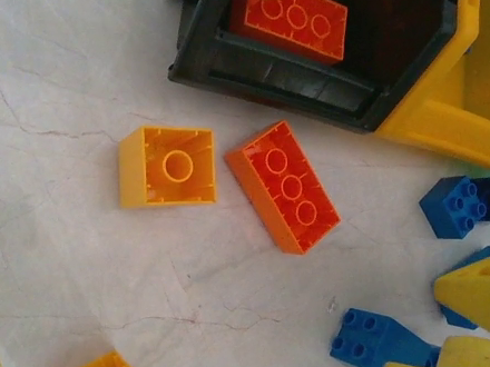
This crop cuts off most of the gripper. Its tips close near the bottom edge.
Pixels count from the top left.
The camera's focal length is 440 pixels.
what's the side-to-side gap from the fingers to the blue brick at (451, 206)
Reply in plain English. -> 6.0 in right.
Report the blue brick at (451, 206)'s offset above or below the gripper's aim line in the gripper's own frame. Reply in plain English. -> Move 2.3 in down.
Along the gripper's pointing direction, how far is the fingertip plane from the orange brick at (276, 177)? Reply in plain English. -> 5.5 in from the fingertips.
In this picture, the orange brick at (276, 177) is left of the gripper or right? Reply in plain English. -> That's right.
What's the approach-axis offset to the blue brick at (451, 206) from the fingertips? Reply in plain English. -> 7.2 in ahead.
